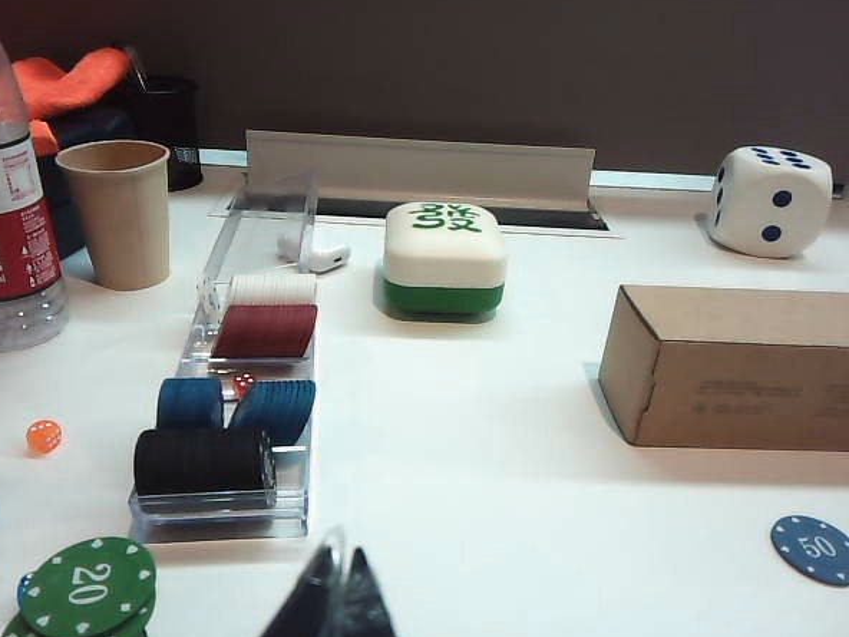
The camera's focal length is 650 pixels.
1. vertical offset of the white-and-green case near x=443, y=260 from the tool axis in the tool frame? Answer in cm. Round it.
down 10 cm
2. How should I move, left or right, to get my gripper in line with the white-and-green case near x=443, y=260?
right
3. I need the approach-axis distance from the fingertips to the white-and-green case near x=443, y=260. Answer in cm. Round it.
33 cm
